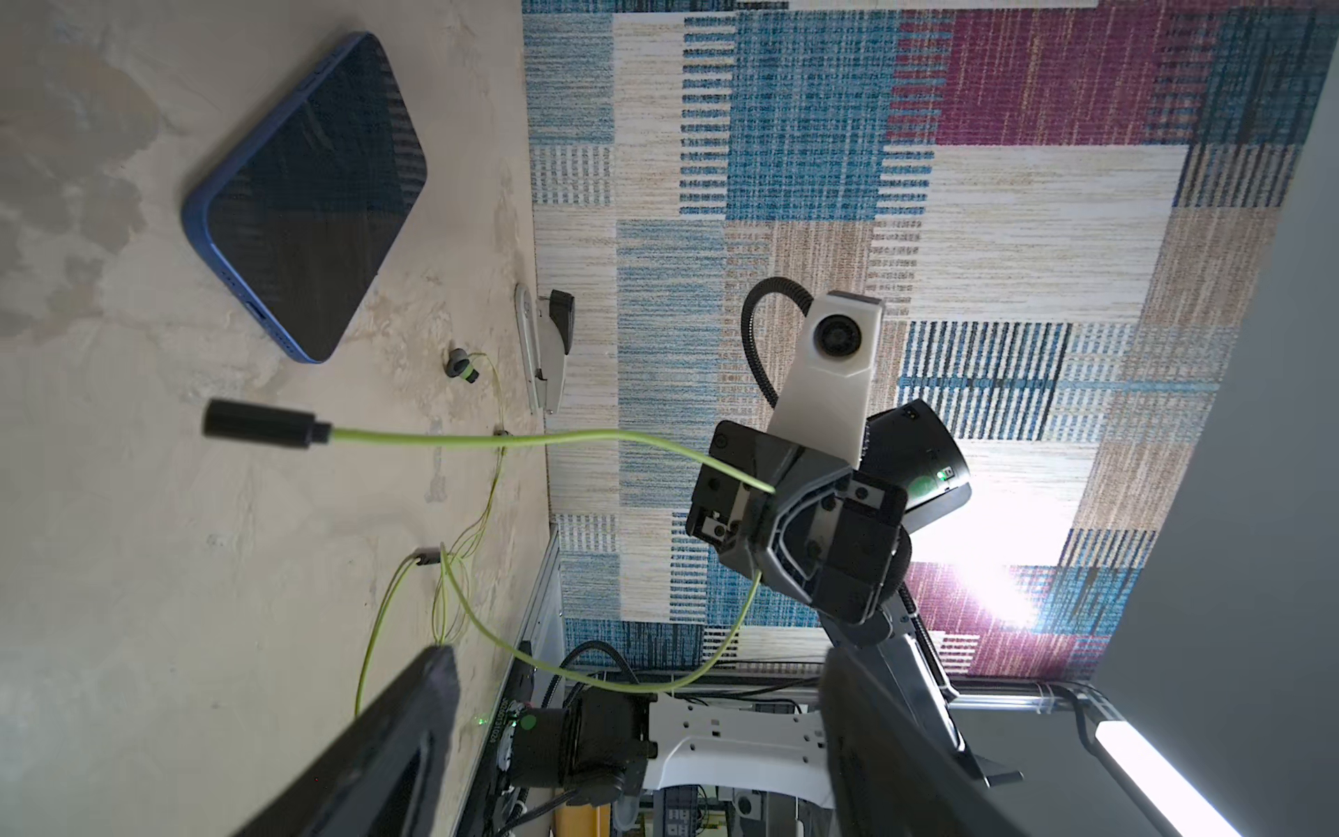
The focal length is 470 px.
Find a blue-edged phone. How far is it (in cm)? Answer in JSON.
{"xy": [295, 216], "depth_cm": 18.3}
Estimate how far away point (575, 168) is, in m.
0.563
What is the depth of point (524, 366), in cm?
52.9
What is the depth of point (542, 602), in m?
0.611
